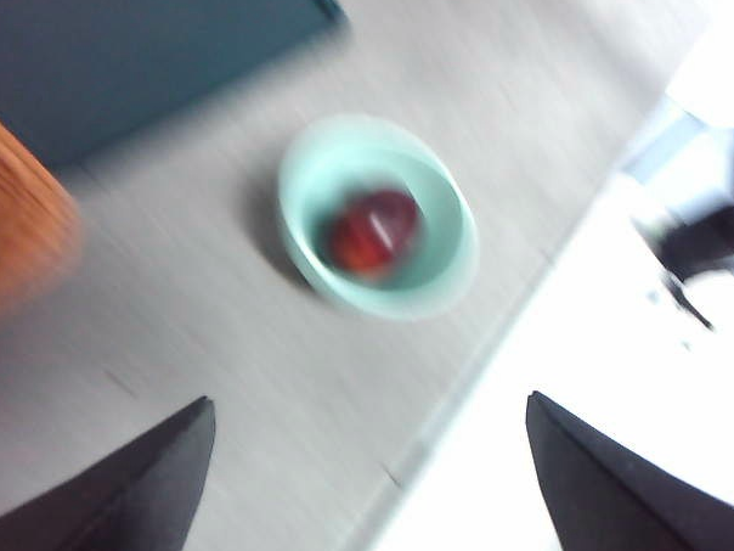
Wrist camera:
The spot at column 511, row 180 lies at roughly 458mm from the camera.
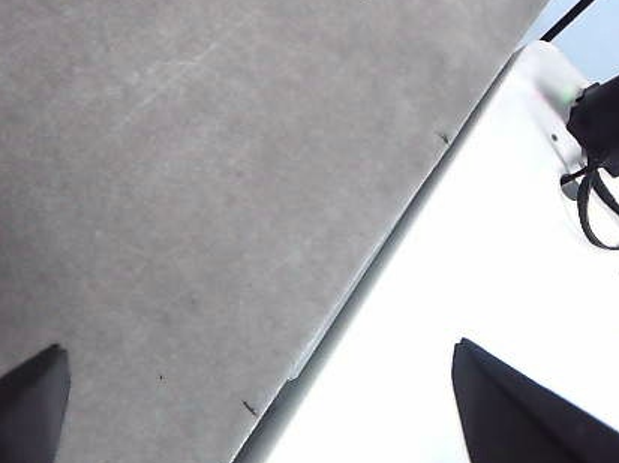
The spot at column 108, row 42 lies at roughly 333mm from the camera.
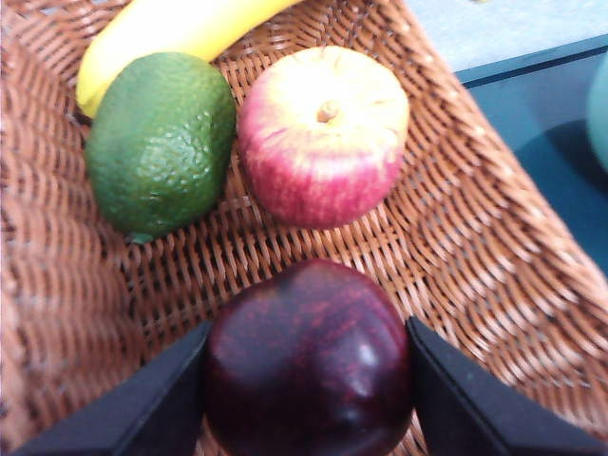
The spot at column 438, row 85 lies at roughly 190mm from the camera.
